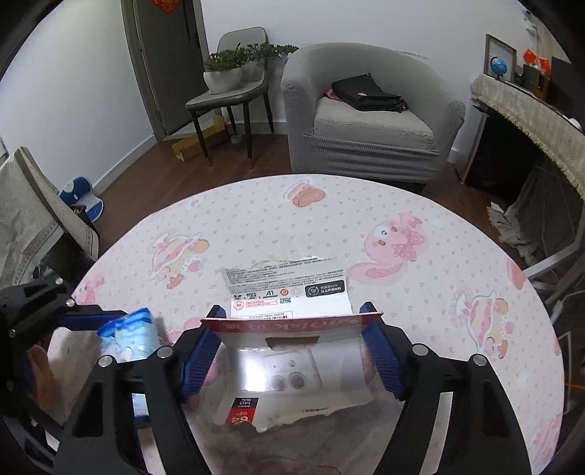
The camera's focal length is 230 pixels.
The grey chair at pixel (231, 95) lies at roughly 90.5 cm from the camera.
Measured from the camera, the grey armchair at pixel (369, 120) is 70.0 cm away.
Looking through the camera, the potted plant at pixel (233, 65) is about 83.8 cm away.
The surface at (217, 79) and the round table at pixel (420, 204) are 121.6 cm apart.
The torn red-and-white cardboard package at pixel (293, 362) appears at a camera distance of 11.1 cm.
